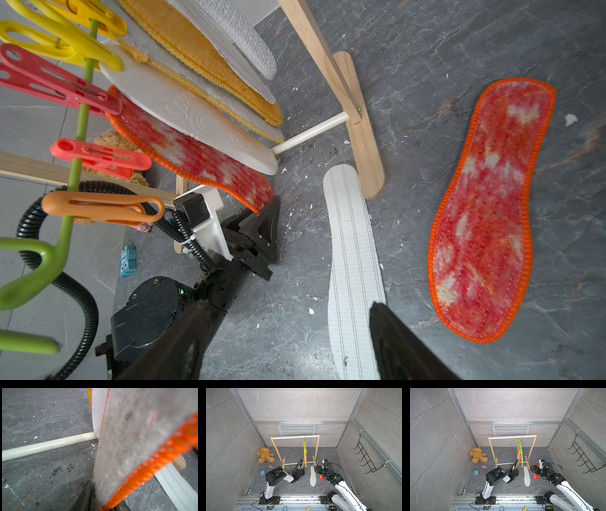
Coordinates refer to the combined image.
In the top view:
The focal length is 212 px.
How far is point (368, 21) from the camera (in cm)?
33.5
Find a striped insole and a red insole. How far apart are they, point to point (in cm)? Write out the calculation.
Striped insole: pixel (354, 246), depth ~ 27.8 cm
Red insole: pixel (485, 210), depth ~ 21.2 cm
Offset across the image ~ 12.2 cm
Depth offset = 27.8 - 21.2 = 6.6 cm
Total distance = sqrt(offset across the image**2 + depth offset**2) = sqrt(12.2**2 + 6.6**2) = 13.9 cm
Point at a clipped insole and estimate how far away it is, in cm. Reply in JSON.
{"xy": [196, 157], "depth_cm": 20.1}
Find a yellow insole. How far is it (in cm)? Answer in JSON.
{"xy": [210, 56], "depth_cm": 24.1}
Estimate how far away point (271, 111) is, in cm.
32.2
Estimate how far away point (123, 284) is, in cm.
58.9
